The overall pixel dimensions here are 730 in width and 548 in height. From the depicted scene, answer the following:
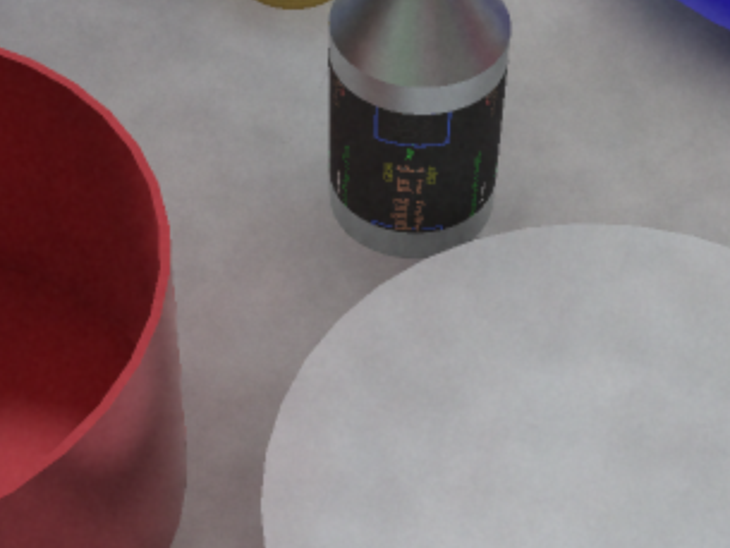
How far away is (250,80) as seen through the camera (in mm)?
731

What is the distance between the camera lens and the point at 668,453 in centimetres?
61.1

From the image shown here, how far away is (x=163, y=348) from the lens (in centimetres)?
52.0

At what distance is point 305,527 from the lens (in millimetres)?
575

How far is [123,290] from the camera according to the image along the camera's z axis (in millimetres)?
622

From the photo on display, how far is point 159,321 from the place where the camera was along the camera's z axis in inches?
19.94

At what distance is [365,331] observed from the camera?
624 millimetres
